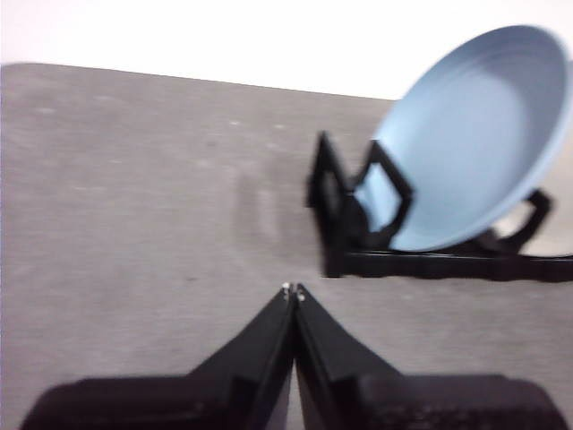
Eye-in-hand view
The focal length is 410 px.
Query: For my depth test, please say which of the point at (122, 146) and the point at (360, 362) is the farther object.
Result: point at (122, 146)
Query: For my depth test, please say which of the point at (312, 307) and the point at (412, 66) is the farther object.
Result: point at (412, 66)
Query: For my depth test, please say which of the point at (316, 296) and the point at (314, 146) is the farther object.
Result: point at (314, 146)
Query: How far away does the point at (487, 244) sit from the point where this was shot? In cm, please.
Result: 35.9
